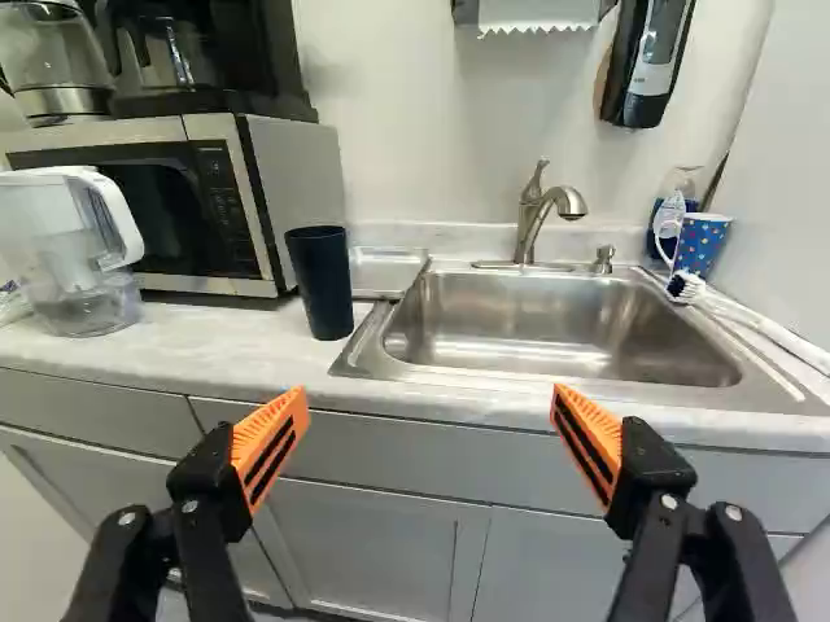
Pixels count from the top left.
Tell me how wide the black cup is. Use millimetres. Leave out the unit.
74
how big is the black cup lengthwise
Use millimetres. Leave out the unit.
179
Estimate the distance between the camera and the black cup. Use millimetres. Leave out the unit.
428
